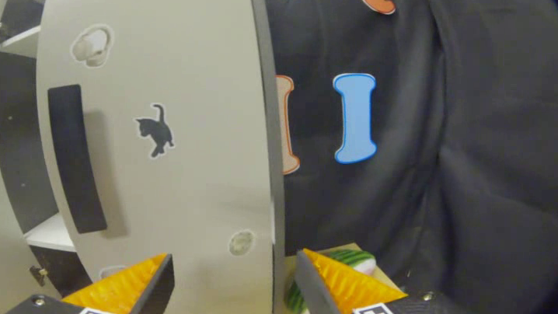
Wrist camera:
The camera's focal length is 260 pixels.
Between the spot at pixel x=284, y=308 and the spot at pixel x=383, y=2, the one that comes first in depth is the spot at pixel x=284, y=308.
The distance separating the spot at pixel x=410, y=83 and the spot at pixel x=68, y=287 is roughly one hundred twenty-three centimetres.
The estimated depth of the spot at pixel x=410, y=83 from the camera is seventy-six centimetres.
